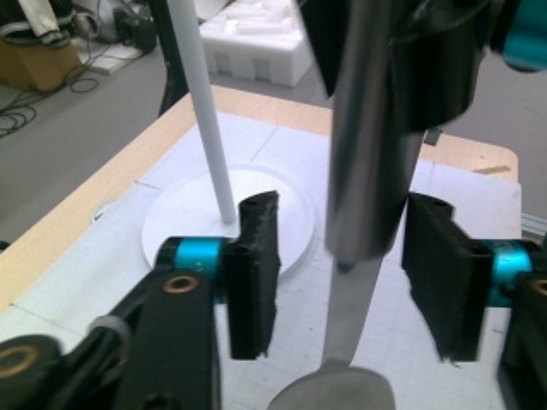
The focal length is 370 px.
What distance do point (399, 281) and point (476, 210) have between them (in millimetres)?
159

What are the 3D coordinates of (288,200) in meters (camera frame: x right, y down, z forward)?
(0.020, -0.005, 0.478)

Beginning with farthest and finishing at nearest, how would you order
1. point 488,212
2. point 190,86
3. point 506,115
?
point 506,115 → point 488,212 → point 190,86

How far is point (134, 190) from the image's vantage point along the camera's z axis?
523mm

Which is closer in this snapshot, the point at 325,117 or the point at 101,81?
the point at 325,117

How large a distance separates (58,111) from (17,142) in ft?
0.805

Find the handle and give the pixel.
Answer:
[366,169]

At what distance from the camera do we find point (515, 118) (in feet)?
5.319

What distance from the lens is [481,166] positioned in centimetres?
53.1

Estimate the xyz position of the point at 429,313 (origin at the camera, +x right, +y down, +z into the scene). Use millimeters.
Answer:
(39, 27, 90)

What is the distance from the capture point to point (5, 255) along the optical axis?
1.578ft

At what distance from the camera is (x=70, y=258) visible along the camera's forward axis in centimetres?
44.9

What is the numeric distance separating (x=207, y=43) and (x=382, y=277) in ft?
6.004

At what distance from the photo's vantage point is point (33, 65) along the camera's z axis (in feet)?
6.043

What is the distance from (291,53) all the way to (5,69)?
1.388m

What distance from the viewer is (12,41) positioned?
1.701 m

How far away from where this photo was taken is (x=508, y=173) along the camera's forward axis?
51.7 cm

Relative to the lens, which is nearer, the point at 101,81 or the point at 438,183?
the point at 438,183
